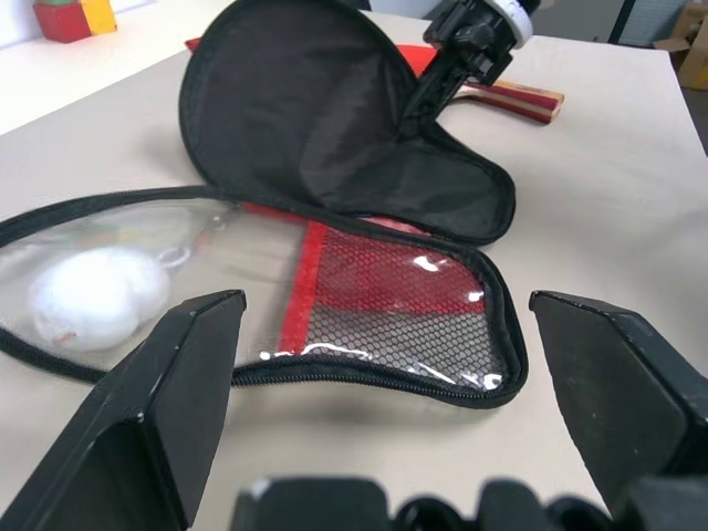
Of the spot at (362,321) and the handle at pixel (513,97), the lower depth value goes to the spot at (362,321).
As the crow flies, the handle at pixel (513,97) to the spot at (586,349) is 441 millimetres.
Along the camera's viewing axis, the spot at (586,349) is 81 millimetres out.
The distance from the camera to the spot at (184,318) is 76 millimetres.
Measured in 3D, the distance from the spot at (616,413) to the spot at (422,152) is 320 millimetres.
